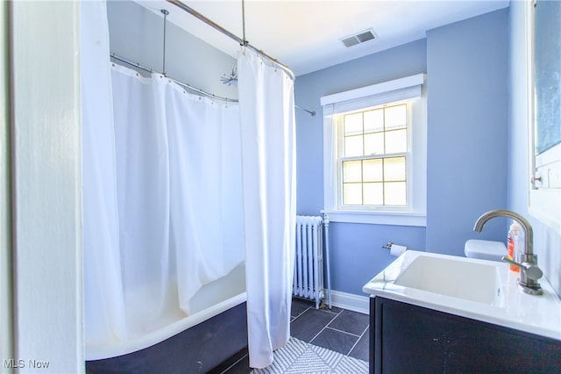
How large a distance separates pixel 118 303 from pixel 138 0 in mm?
1961

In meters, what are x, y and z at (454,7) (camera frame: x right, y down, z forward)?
(1.24, -1.28, 1.80)

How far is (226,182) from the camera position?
2.30 metres

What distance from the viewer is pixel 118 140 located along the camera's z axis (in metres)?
1.59

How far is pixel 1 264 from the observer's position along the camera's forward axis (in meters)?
0.31

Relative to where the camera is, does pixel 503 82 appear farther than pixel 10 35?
Yes

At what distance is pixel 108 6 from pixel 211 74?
0.88m

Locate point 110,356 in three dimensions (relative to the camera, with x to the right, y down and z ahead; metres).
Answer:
(-0.73, 0.72, 1.08)

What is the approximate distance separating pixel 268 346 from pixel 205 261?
2.68ft

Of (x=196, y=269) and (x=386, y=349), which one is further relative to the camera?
(x=196, y=269)

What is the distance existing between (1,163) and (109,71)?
44.4 inches

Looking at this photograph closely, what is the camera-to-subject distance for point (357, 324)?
2232 mm

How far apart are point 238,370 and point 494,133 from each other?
241cm

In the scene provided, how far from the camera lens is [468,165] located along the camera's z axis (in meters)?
1.89

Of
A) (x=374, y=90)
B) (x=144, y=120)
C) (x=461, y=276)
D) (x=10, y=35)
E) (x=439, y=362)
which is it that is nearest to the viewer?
(x=10, y=35)

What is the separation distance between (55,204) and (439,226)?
2.28 metres

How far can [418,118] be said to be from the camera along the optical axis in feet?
7.28

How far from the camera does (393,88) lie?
225 centimetres

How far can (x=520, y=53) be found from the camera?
1301 mm

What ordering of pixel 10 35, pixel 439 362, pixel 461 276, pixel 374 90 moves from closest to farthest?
1. pixel 10 35
2. pixel 439 362
3. pixel 461 276
4. pixel 374 90

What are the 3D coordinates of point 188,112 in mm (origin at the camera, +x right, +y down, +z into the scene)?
(-724, -580, 1977)

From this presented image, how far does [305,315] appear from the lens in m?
2.40
